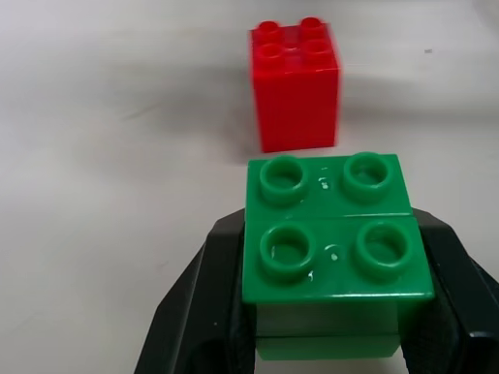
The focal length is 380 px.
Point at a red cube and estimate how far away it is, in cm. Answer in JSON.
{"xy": [296, 83], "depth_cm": 13.2}
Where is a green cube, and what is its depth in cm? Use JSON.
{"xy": [336, 247], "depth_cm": 6.8}
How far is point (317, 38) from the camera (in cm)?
13.7
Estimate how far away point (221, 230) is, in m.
0.080
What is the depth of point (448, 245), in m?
0.073
